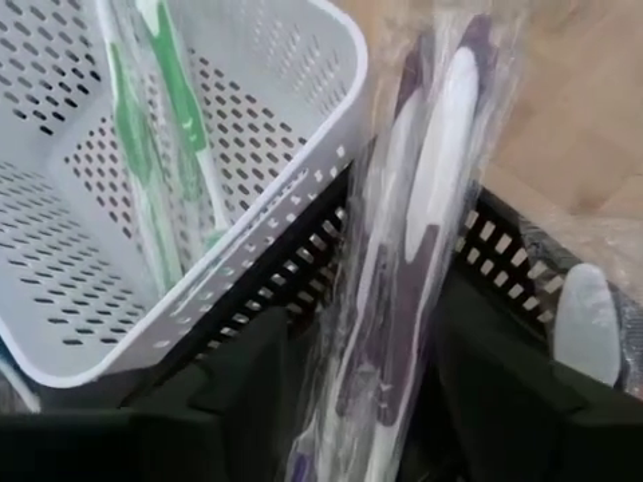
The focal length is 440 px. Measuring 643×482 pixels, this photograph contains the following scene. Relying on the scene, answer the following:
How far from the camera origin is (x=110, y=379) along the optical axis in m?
0.140

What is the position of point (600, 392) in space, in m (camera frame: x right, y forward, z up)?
(0.041, 0.064, -0.022)

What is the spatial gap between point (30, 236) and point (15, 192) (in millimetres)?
39

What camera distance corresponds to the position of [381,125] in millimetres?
141

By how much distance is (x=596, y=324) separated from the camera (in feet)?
0.339

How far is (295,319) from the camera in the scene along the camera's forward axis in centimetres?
19.0

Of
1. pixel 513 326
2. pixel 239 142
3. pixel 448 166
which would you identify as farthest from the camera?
pixel 239 142

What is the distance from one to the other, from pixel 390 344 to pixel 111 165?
20.2cm

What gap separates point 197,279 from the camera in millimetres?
128

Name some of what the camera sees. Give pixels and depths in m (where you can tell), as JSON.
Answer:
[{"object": "clear wrapper", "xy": [413, 229]}, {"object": "white basket", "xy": [32, 229], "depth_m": 0.196}, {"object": "black basket", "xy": [504, 255], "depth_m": 0.155}]

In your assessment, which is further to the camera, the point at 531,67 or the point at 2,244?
the point at 531,67

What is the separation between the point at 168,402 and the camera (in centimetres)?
6.0

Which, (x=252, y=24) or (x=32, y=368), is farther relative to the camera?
(x=252, y=24)

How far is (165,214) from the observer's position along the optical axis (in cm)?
19.1

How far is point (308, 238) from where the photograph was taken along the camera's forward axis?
0.527 feet

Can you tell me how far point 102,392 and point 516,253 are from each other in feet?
0.483

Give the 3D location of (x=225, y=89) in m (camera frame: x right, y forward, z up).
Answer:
(-0.053, 0.241, 0.085)

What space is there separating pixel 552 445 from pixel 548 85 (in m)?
0.186
